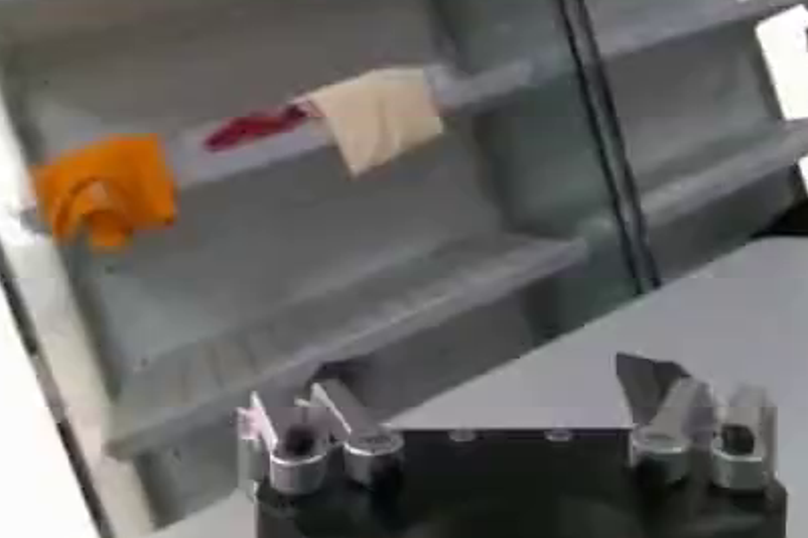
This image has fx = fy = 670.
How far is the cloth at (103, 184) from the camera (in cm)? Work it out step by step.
Real size ~ 15.8 cm
Edge pixels: (89, 146), (125, 244)
Apparent size = sqrt((125 - 89)**2 + (244 - 146)**2) = 104 px
Depth = focal length * real size / apparent size = 670 * 15.8 / 104 = 101.8 cm
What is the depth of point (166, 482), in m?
1.335
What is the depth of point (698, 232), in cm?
185.5
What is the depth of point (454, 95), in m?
1.250
